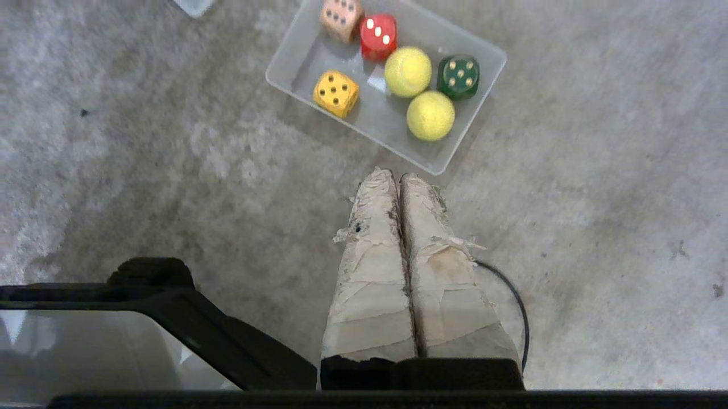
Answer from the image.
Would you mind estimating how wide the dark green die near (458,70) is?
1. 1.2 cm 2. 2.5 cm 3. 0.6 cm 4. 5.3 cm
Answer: 4.
